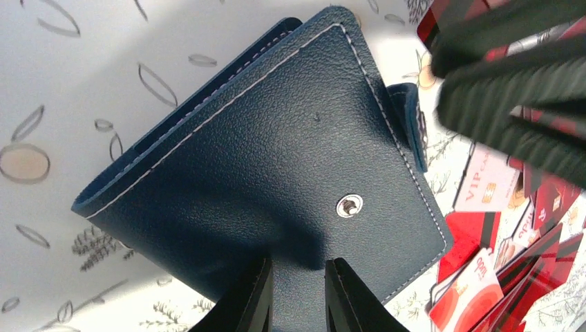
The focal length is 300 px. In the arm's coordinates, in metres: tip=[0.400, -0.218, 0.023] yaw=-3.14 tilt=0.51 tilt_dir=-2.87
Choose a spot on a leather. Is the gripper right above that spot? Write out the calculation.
Leather: pixel (220, 193)
Where the gripper would land: (298, 272)
Offset right in the picture ≈ -0.023 m
Offset up in the picture ≈ 0.032 m
Picture right, in the arm's axes = (cos(yaw), sin(yaw)) = (cos(-3.14), sin(-3.14)) = (-1.000, -0.002)
Picture up, in the arm's axes = (-sin(yaw), cos(yaw)) = (0.002, -1.000)
Move = offset right × picture right + offset up × picture up = -0.023 × (-1.000, -0.002) + 0.032 × (0.002, -1.000) = (0.023, -0.032) m
New position = tip + move = (0.400, -0.218) + (0.023, -0.032) = (0.423, -0.250) m
Distance to move = √(0.023² + (-0.032)²) = 0.039 m
Lined up (within 0.02 m)? 0.039 ≥ 0.02, so no
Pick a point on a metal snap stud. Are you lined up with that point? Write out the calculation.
Metal snap stud: pixel (348, 207)
Where the gripper would land: (298, 272)
Offset right in the picture ≈ 0.014 m
Offset up in the picture ≈ 0.021 m
Picture right, in the arm's axes = (cos(yaw), sin(yaw)) = (cos(-3.14), sin(-3.14)) = (-1.000, -0.002)
Picture up, in the arm's axes = (-sin(yaw), cos(yaw)) = (0.002, -1.000)
Move = offset right × picture right + offset up × picture up = 0.014 × (-1.000, -0.002) + 0.021 × (0.002, -1.000) = (-0.014, -0.021) m
New position = tip + move = (0.400, -0.218) + (-0.014, -0.021) = (0.386, -0.239) m
Distance to move = √((-0.014)² + (-0.021)²) = 0.025 m
Lined up (within 0.02 m)? 0.025 ≥ 0.02, so no
